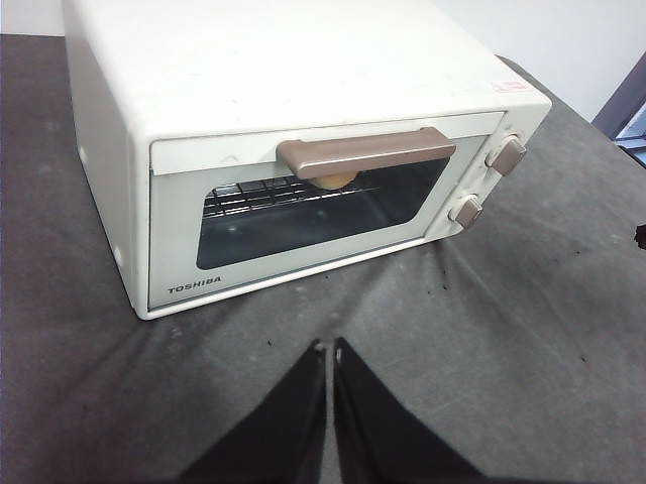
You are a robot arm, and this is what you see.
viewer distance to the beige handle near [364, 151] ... 296 millimeters
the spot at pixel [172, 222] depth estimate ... 290 millimeters
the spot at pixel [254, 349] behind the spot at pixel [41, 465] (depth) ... 100 millimeters
